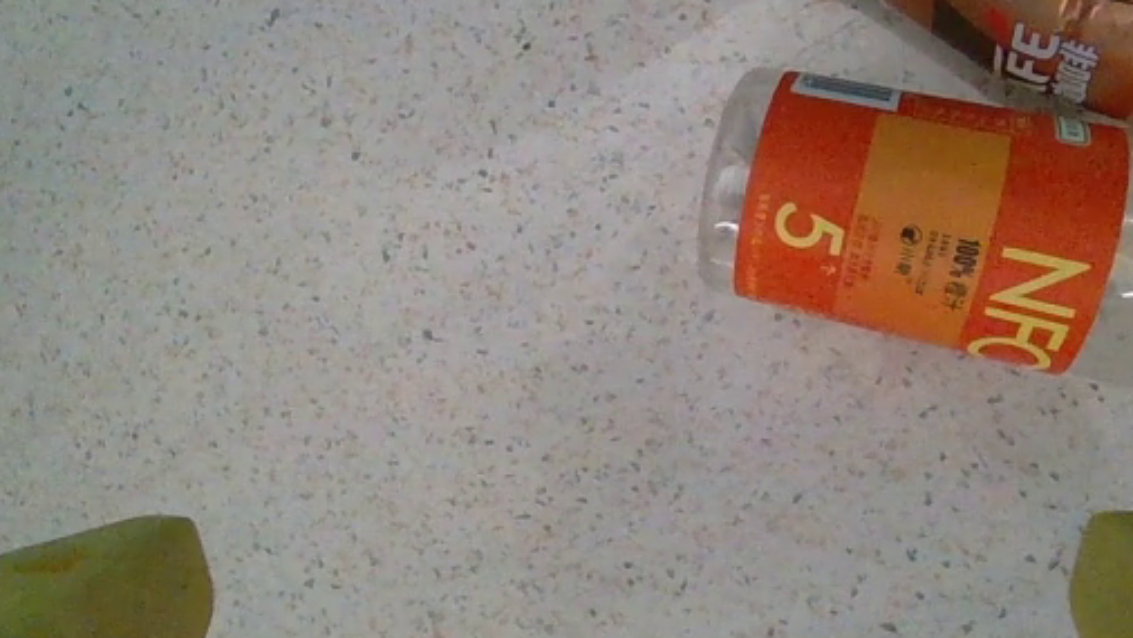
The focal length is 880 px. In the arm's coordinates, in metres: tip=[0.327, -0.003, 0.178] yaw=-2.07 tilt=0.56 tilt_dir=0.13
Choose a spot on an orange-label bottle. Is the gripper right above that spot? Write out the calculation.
Orange-label bottle: at (912, 213)
Going straight down, the gripper lands at: (838, 341)
Offset right in the picture: about 0.024 m
Offset up in the picture: about 0.036 m
Picture right, in the arm's axes = (cos(yaw), sin(yaw)) = (cos(-2.07), sin(-2.07)) = (-0.479, -0.878)
Picture up, in the arm's axes = (-sin(yaw), cos(yaw)) = (0.878, -0.479)
Move = offset right * picture right + offset up * picture up = 0.024 * (-0.479, -0.878) + 0.036 * (0.878, -0.479) = (0.020, -0.038) m
New position = tip + move = (0.327, -0.003) + (0.020, -0.038) = (0.347, -0.041) m
Distance to move = sqrt(0.020^2 + (-0.038)^2) = 0.043 m
Lined up (within 0.02 m)? 0.043 >= 0.02, so no
